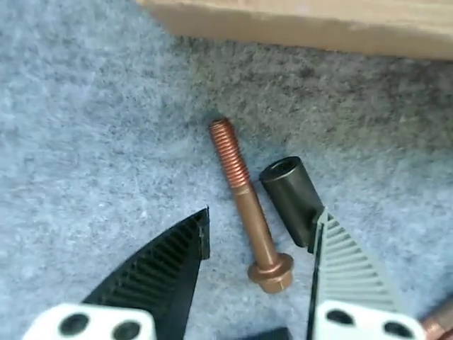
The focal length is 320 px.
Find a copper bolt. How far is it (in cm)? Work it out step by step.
Position in the image: (245, 202)
Endpoints: (232, 125), (277, 292)
Span in the image = sqrt((277 - 232)^2 + (292 - 125)^2) = 173 px
Real span: about 6.8 cm
Distance = focal length * real span / span in the image = 320 * 6.8 / 173 = 12.6 cm
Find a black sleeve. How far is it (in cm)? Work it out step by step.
Position in the image: (288, 190)
Endpoints: (275, 161), (314, 231)
Span in the image = sqrt((314 - 275)^2 + (231 - 161)^2) = 80 px
Real span: about 3.0 cm
Distance = focal length * real span / span in the image = 320 * 3.0 / 80 = 12.0 cm
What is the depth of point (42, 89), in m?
0.116
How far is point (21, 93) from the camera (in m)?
0.116
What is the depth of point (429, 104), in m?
0.117
